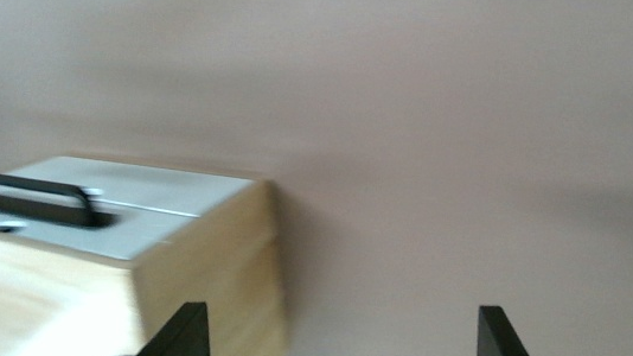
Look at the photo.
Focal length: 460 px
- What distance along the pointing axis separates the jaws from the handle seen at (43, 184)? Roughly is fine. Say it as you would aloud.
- two hundred eighty-two millimetres
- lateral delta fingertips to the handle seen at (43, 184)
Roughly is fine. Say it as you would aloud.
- left by three hundred twelve millimetres
